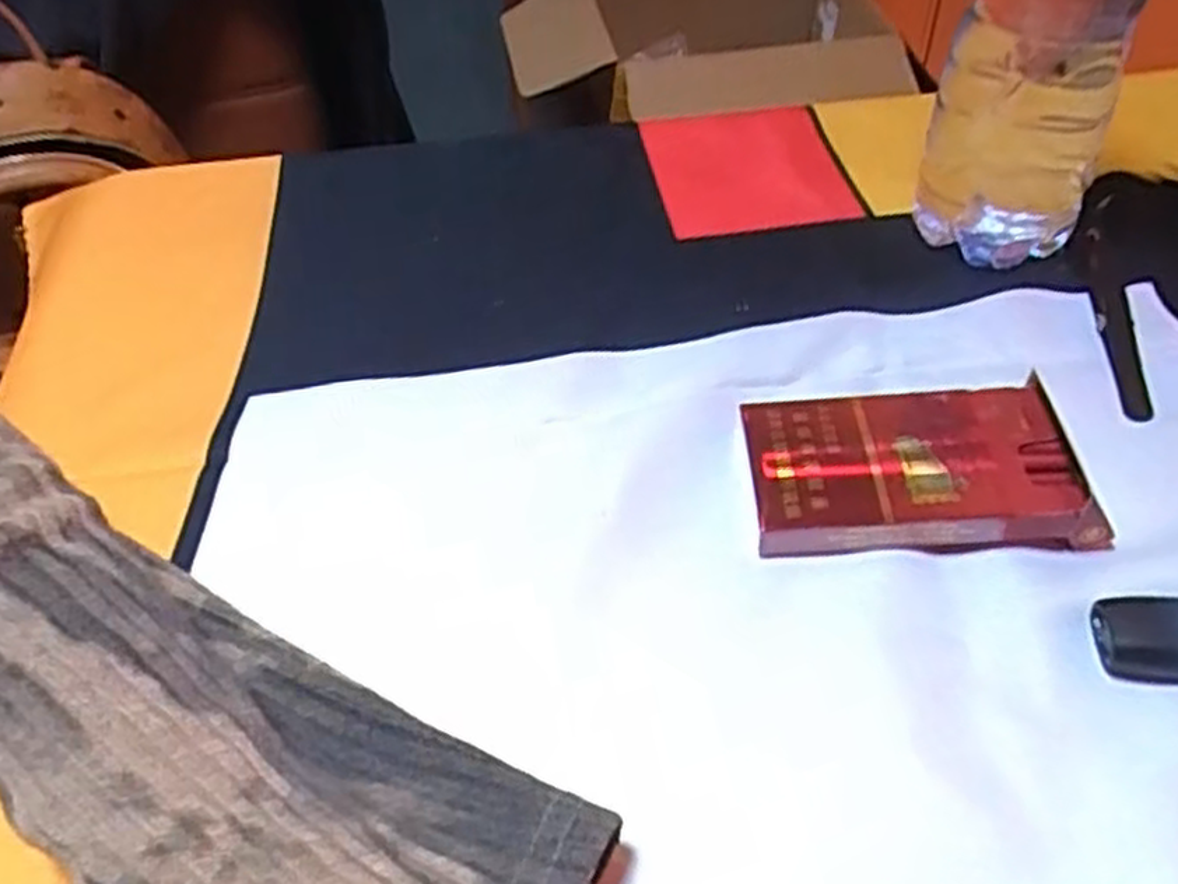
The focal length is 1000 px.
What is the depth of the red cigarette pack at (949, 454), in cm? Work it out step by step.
Edge pixels: (754, 499), (1081, 465)
Actual span ~ 10.4 cm
Span in pixels = sqrt((1081 - 754)**2 + (499 - 465)**2) = 329 px
Depth = focal length * actual span / span in pixels = 1000 * 10.4 / 329 = 31.6 cm
